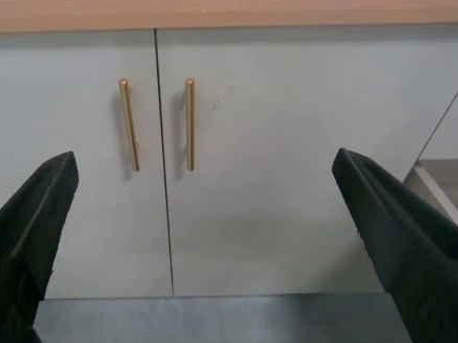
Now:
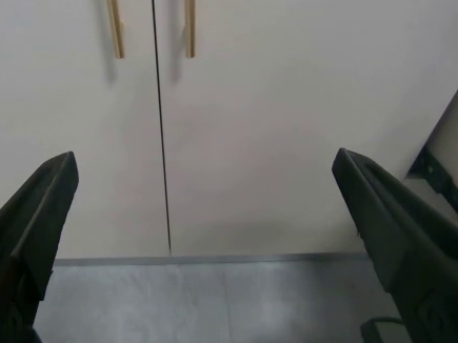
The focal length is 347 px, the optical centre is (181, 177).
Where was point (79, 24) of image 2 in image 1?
[104, 146]
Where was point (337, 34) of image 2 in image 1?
[305, 148]
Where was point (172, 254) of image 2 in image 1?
[174, 293]
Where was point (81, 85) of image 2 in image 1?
[104, 182]
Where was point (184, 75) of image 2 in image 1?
[185, 175]
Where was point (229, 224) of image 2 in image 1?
[223, 273]
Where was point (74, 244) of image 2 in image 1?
[91, 288]
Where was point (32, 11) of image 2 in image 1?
[69, 138]
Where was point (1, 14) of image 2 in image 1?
[45, 140]
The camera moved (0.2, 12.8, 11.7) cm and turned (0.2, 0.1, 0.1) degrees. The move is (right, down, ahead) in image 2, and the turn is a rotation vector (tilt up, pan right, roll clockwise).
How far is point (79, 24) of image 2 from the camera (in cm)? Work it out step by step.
In image 1: (104, 146)
Lens distortion: small
Without the rotation = (104, 146) rotated by (-0.2, -0.1, -0.1) degrees = (103, 147)
Parallax in y = 147 − 24 = 123 px
Pixels from centre = 147 − 177 = -30 px
Depth = (focal length × move down − pixels from centre × move ahead) ÷ parallax = (347 × 12.8 − (-30) × 11.7) ÷ 123 = (4441.6 − (-351)) ÷ 123 = 4792.6 ÷ 123 = 39.0 cm
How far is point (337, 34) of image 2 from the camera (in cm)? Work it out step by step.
In image 1: (305, 148)
Lens distortion: small
Without the rotation = (305, 148) rotated by (-0.2, -0.1, -0.1) degrees = (304, 149)
Parallax in y = 149 − 34 = 115 px
Pixels from centre = 149 − 177 = -28 px
Depth = (focal length × move down − pixels from centre × move ahead) ÷ parallax = (347 × 12.8 − (-28) × 11.7) ÷ 115 = (4441.6 − (-327.6)) ÷ 115 = 4769.2 ÷ 115 = 41.5 cm
